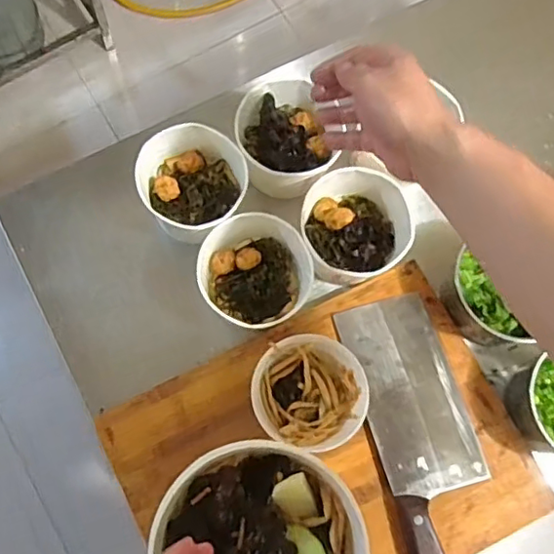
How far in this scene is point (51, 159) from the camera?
5.484ft

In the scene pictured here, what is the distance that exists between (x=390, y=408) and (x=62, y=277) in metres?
0.392

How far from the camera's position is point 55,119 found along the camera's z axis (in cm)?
163.5

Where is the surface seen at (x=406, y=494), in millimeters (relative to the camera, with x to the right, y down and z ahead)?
(131, 224, 597)

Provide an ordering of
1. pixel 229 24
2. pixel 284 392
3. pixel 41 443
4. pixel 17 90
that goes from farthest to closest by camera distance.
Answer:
pixel 229 24, pixel 17 90, pixel 41 443, pixel 284 392

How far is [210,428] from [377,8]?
64.78 inches

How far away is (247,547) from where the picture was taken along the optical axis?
0.472m

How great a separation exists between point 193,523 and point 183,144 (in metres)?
0.408

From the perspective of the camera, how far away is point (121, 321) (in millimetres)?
652

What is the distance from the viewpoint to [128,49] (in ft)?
5.969

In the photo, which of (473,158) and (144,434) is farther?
(144,434)

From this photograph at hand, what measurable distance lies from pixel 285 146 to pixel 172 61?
138.4 cm

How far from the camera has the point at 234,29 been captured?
1897mm

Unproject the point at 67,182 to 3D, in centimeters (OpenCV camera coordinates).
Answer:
(-23.9, -10.7, 65.9)

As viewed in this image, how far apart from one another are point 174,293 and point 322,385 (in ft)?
0.655

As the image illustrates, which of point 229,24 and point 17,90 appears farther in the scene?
point 229,24

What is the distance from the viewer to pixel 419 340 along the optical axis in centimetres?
65.0

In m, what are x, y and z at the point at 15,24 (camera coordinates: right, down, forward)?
(-0.690, -0.660, 1.534)

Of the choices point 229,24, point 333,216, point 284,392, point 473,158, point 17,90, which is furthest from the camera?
point 229,24

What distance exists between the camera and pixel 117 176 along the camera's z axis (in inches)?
26.15

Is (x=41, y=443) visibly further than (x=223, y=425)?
Yes

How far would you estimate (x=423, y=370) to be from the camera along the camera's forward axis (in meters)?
0.642

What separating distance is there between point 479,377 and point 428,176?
29.5cm
